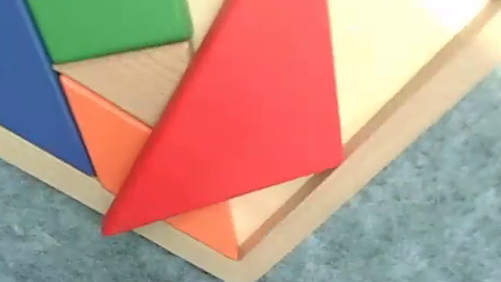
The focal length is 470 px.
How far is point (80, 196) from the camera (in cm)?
14.2
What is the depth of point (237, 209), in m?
0.144
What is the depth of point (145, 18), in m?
0.108
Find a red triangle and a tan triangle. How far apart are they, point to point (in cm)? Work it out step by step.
Red triangle: at (250, 123), depth ~ 11.9 cm
Tan triangle: at (140, 79), depth ~ 11.9 cm
Offset across the image ~ 3.0 cm
Depth offset = 11.9 - 11.9 = 0.0 cm
Straight-line distance = sqrt(offset across the image**2 + depth offset**2) = sqrt(3.0**2 + 0.0**2) = 3.0 cm
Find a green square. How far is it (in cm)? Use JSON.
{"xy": [96, 7], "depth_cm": 10.7}
